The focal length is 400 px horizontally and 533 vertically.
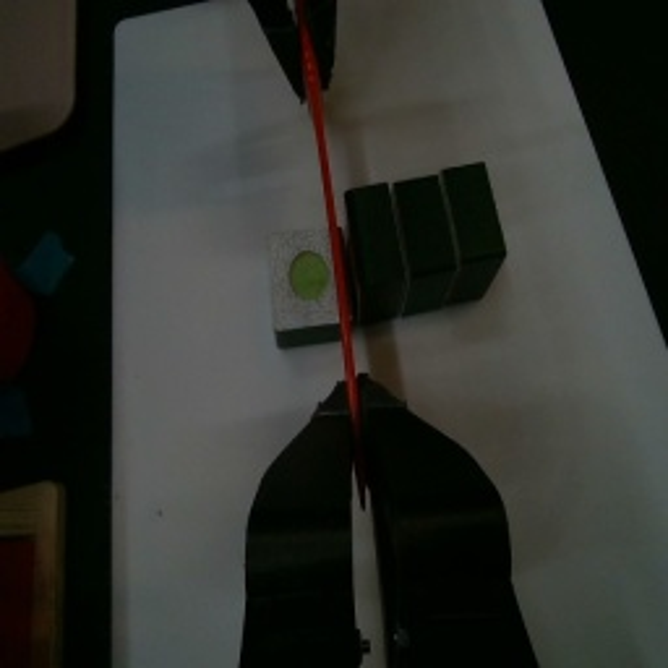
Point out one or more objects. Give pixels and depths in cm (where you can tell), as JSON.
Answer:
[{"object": "flat red toy knife", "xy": [324, 163]}, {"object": "white cutting board", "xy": [210, 160], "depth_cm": 24.0}]

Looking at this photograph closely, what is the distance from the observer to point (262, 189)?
234mm

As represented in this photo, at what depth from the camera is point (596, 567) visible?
0.594 ft

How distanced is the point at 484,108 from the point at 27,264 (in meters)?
0.278

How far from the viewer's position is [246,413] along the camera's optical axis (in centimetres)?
20.3

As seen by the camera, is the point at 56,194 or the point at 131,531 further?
the point at 56,194

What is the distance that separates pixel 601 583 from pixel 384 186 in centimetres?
16.6

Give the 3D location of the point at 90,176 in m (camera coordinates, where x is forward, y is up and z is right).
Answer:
(0.242, 0.075, -0.149)

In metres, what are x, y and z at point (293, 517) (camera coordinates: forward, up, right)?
(0.075, -0.025, -0.008)

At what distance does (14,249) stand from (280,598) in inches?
9.88

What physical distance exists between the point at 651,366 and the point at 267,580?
0.218 m

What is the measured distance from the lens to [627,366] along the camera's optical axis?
0.665ft

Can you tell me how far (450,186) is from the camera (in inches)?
7.10

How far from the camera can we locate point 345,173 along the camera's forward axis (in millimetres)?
234

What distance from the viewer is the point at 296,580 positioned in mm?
72

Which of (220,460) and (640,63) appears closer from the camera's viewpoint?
(220,460)

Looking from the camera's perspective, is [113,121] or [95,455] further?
[113,121]

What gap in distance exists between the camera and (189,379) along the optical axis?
0.209 m
